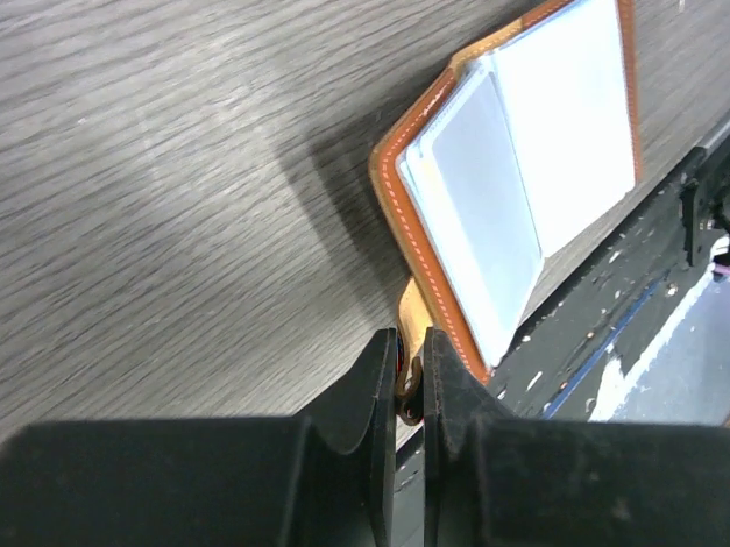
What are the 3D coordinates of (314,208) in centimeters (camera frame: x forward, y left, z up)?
(15.5, 1.5, 2.0)

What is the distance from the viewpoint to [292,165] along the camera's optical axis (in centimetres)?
14.7

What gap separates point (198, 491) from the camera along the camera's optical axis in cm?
3.2

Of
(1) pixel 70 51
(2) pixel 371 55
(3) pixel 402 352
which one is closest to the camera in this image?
(1) pixel 70 51

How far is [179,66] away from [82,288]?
0.057 m

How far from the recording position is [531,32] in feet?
0.556

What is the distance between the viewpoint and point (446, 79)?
155mm

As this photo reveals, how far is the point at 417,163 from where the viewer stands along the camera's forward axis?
0.139 meters

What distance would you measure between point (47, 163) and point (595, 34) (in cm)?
18.6

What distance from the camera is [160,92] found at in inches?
4.82

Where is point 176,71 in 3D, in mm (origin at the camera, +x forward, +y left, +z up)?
(123, 44, 48)

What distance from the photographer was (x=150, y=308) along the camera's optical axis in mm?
133

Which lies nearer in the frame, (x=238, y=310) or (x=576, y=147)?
(x=238, y=310)

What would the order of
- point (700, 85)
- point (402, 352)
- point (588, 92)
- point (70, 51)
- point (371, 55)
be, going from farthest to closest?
point (700, 85) > point (588, 92) > point (371, 55) > point (402, 352) > point (70, 51)

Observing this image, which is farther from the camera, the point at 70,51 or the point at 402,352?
the point at 402,352

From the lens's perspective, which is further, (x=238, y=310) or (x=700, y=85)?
(x=700, y=85)

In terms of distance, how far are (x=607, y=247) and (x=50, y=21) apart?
0.269 metres

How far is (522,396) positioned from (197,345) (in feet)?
0.582

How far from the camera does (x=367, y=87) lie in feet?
0.512

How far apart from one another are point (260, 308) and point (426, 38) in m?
0.103

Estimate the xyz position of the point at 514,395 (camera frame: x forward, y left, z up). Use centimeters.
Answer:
(25.1, -7.7, -6.2)

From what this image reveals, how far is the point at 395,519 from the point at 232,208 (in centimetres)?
15.2

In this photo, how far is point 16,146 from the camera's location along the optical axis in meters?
0.109
